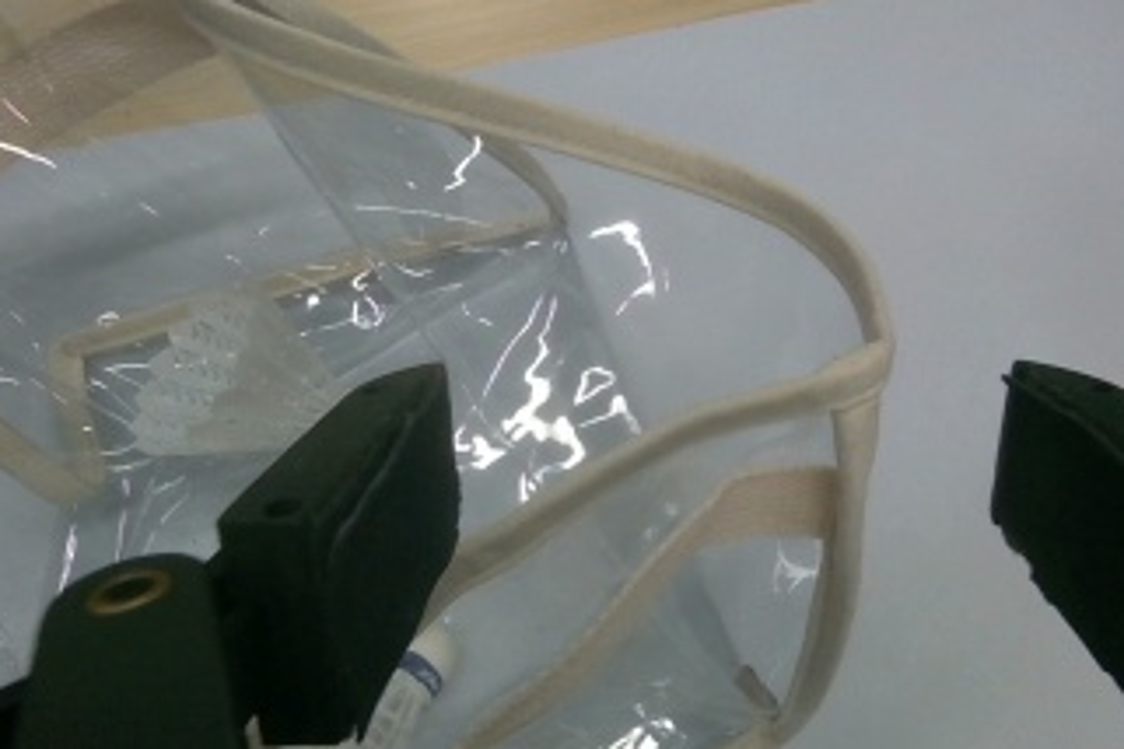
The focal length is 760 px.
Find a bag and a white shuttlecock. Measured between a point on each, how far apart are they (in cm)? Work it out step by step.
Bag: pixel (239, 215), depth ≈ 31.8 cm
White shuttlecock: pixel (239, 386), depth ≈ 23.7 cm
Gap across the image ≈ 8.2 cm
Depth gap = 31.8 − 23.7 = 8.1 cm
Distance = √(gap across the image² + depth gap²) = √(8.2² + 8.1²) = 11.5 cm
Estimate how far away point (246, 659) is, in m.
0.066
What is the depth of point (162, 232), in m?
0.307
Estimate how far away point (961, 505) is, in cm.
36.0
